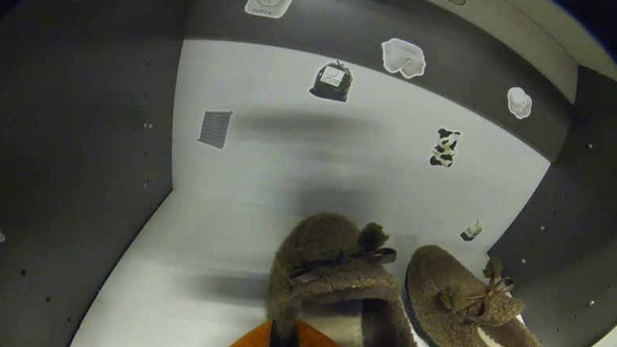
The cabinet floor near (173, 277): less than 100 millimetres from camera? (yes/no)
No.

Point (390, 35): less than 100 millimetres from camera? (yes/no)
No.

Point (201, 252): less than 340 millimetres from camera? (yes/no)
Yes.

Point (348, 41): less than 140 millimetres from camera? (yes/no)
No.

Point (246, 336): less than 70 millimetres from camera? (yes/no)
No.

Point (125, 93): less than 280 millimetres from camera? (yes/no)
Yes.

